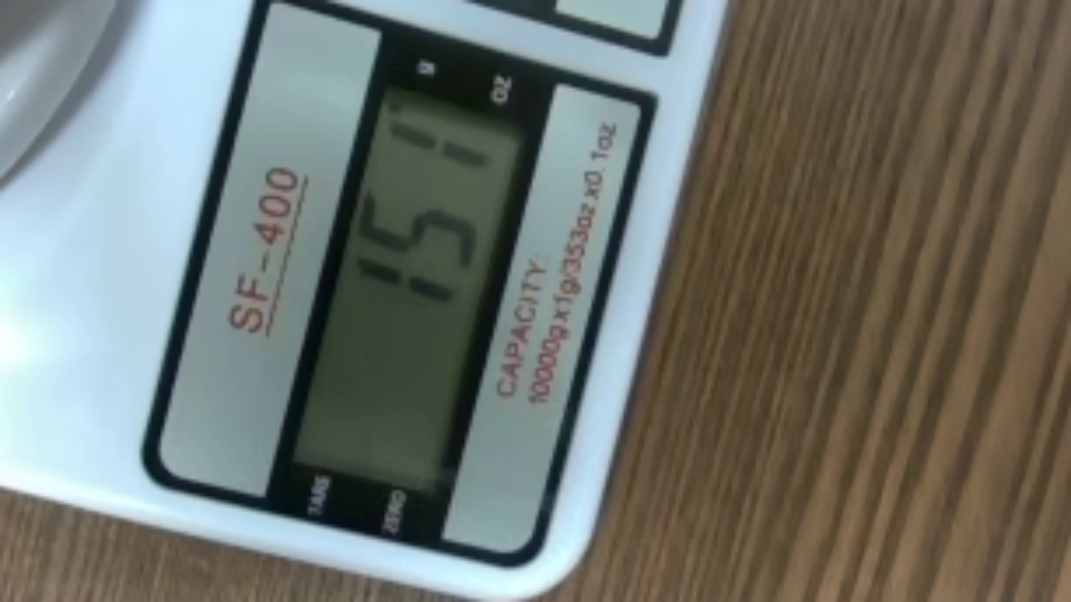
What would you say the width of the display is? Reply in plain English.
=> To fit around the display, the fingers should spread 1.9 centimetres.
Need to know how long the display is before moving on. Reply in plain English.
=> The longest visible dimension of the display is 5.1 centimetres.
